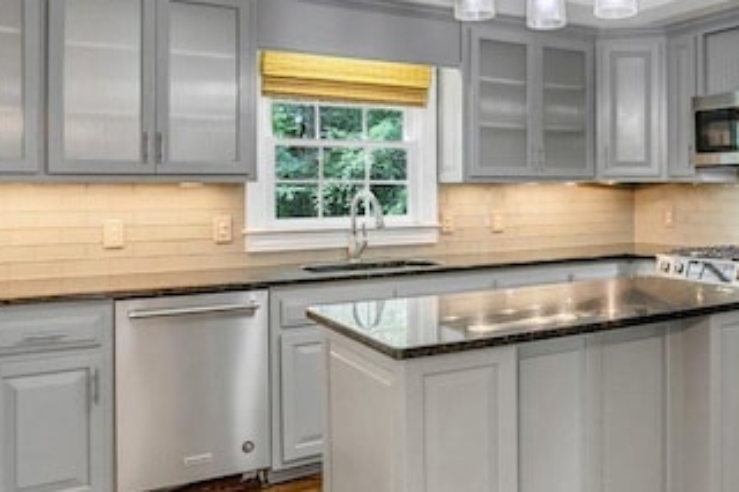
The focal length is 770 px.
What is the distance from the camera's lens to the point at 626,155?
4610 millimetres

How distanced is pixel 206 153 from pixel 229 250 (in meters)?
0.58

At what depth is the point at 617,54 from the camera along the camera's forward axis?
4.58 meters

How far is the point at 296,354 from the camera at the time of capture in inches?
141

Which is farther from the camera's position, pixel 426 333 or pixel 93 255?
pixel 93 255

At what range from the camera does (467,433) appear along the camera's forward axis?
2.09 meters

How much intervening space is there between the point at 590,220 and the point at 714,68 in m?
1.37

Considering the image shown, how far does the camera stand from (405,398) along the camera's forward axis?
202 cm

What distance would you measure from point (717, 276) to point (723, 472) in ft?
4.76

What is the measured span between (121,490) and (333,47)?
2240 millimetres

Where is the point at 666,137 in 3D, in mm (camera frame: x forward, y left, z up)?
(4482, -1833, 668)

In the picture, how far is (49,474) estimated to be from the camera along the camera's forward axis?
3190mm

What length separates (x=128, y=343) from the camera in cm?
328

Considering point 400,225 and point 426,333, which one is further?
point 400,225

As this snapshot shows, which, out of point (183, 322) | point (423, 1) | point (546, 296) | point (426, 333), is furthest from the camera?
point (423, 1)

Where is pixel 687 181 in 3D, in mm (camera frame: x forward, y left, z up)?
(4553, -1991, 402)

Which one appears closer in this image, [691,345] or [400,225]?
[691,345]

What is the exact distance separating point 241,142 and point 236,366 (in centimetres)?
104

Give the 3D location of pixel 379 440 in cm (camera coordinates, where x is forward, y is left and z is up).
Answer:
(217, -4, -53)

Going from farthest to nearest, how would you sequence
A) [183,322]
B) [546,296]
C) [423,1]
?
1. [423,1]
2. [183,322]
3. [546,296]

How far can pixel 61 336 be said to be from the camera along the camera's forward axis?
3.16 m

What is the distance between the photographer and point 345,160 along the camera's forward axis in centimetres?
441

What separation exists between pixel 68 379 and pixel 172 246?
0.89 m
